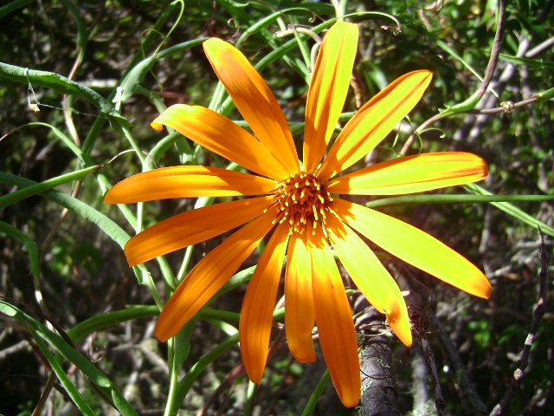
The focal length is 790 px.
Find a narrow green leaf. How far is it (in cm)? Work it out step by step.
Location: (111, 320)
Edges: (67, 333), (156, 306)
Size in pixels = sqrt((156 - 67)^2 + (333 - 306)^2) = 93 px
Real size ≈ 2.8 cm
Depth = focal length * real size / size in pixels = 790 * 2.8 / 93 = 23.8 cm
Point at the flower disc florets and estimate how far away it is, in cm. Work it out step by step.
Location: (302, 201)
Edges: (296, 173), (305, 229)
Size in pixels = sqrt((305 - 296)^2 + (229 - 173)^2) = 57 px
Real size ≈ 1.7 cm
Depth = focal length * real size / size in pixels = 790 * 1.7 / 57 = 23.6 cm
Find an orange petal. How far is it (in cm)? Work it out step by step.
Location: (336, 325)
Edges: (317, 230), (351, 406)
Size in pixels = sqrt((351 - 317)^2 + (406 - 230)^2) = 179 px
Real size ≈ 4.8 cm
Depth = focal length * real size / size in pixels = 790 * 4.8 / 179 = 21.2 cm
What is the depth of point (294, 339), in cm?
20.9
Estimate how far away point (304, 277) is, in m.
0.224
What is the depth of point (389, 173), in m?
0.215
